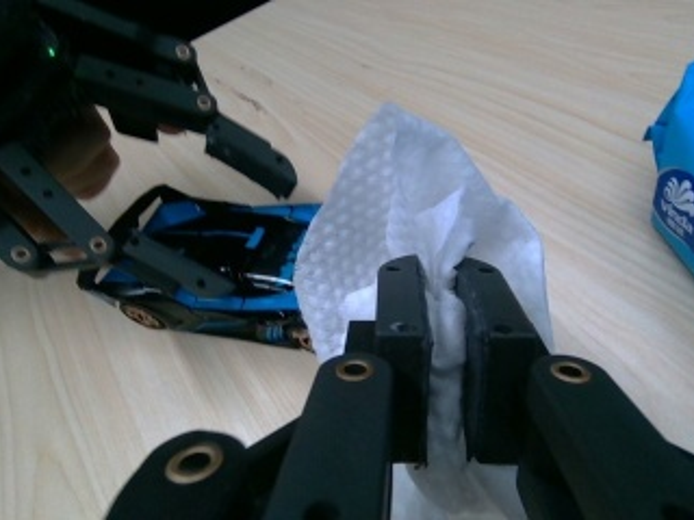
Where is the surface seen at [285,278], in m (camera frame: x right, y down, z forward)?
(-0.025, 0.008, 0.196)

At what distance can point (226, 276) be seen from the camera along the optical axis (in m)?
0.198

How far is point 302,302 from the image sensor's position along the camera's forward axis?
0.435ft

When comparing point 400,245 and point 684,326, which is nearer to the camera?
point 400,245

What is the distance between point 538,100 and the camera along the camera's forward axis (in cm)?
26.8

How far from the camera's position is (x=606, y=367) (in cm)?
15.7

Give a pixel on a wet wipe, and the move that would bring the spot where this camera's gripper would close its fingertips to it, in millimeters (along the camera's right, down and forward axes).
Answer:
(406, 185), offset (-3, -26, 13)

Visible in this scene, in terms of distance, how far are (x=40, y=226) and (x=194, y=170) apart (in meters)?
0.151

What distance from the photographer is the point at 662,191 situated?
0.538ft

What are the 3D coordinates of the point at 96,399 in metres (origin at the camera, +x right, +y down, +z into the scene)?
(-0.110, 0.062, 0.217)

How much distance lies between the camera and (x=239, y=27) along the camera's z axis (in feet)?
1.606

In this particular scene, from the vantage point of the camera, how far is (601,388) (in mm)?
61

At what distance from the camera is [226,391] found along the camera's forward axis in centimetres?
19.9

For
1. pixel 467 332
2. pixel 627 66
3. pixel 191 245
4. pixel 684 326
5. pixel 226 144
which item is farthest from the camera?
pixel 627 66

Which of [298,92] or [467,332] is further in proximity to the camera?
[298,92]

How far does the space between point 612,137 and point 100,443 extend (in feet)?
0.902

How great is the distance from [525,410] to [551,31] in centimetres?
32.7

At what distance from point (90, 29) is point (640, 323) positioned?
0.763 feet
